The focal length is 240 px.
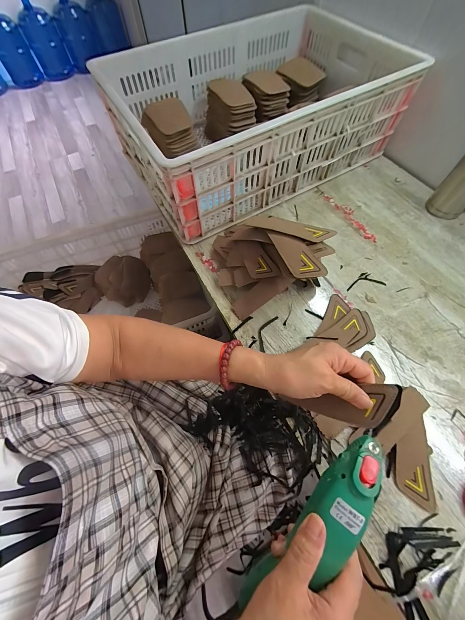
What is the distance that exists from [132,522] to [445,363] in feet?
1.62

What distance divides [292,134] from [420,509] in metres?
0.62

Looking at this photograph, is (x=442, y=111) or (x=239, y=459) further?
(x=442, y=111)

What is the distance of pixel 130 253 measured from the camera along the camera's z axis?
906mm

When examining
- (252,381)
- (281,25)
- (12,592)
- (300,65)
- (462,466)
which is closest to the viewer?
(12,592)

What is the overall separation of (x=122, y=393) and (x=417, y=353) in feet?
1.59

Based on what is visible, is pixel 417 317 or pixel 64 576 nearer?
pixel 64 576

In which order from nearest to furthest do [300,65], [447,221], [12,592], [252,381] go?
[12,592], [252,381], [447,221], [300,65]

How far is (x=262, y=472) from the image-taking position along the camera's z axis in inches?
13.62

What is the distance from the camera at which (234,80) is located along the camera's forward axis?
71.4 cm

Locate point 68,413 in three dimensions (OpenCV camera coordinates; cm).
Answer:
(-13.4, 8.4, 19.3)

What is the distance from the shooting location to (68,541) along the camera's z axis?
13.5 cm

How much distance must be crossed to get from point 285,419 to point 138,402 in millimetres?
219

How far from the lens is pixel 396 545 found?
302 millimetres

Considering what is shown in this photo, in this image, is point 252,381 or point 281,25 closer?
point 252,381

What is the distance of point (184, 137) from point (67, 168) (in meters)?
1.71

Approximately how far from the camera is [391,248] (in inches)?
20.82

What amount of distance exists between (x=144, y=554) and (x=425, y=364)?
461 mm

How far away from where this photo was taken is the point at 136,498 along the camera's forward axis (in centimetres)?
21.2

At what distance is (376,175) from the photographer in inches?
25.46

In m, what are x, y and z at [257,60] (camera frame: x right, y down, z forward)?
(0.072, -0.729, 0.712)

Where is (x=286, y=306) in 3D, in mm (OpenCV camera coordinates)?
(101, -7, 464)

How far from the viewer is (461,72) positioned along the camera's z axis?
69.0cm
